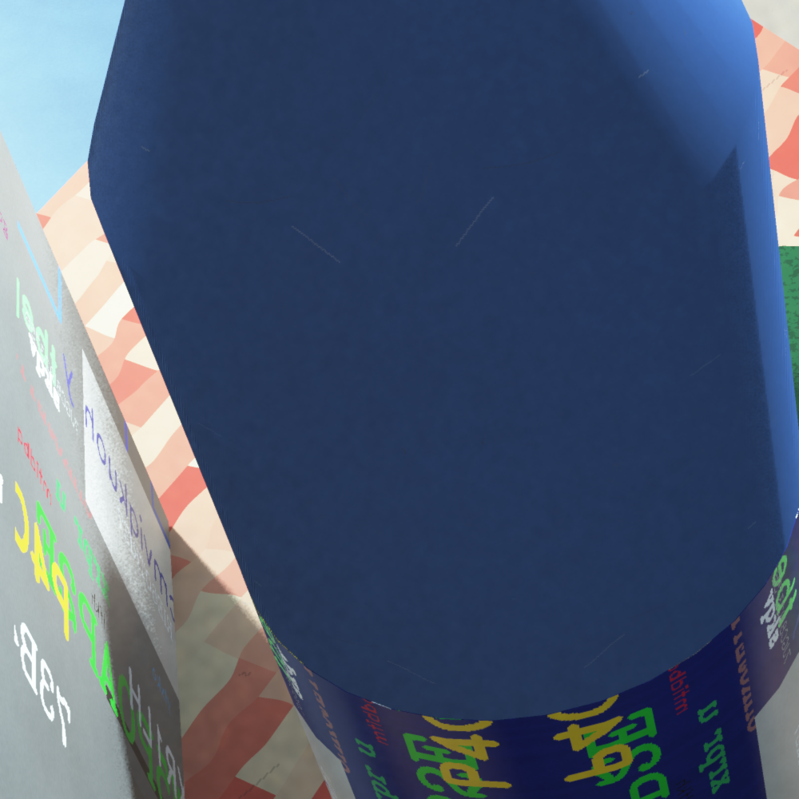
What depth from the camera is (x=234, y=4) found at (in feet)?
0.816

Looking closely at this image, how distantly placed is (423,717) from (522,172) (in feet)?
0.314

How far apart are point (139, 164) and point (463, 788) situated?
11.1 cm

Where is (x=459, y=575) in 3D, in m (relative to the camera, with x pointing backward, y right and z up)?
(-0.287, 0.008, -0.023)

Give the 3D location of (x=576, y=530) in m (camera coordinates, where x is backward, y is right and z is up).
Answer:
(-0.284, 0.023, -0.017)

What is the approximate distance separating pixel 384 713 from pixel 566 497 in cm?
5.6

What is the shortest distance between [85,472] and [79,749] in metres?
0.080

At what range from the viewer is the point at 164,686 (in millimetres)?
509

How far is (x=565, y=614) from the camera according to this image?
29.5 centimetres

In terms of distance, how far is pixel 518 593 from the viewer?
0.290 metres

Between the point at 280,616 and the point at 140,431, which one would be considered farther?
the point at 140,431

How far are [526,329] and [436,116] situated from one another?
0.028 metres

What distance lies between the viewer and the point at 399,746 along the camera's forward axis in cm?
32.3

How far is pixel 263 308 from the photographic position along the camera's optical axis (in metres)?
0.260

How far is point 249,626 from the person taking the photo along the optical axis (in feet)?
1.755

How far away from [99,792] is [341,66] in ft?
0.708

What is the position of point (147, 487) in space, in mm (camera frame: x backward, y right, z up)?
(-545, -62, -22)

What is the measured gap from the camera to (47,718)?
39.7cm

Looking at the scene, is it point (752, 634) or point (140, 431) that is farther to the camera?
point (140, 431)

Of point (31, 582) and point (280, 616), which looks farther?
point (31, 582)

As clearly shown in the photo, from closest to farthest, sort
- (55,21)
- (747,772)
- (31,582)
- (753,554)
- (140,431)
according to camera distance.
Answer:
(753,554)
(747,772)
(31,582)
(140,431)
(55,21)

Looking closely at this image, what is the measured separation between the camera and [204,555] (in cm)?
55.4

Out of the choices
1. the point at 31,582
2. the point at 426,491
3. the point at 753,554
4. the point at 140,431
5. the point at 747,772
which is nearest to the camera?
the point at 426,491
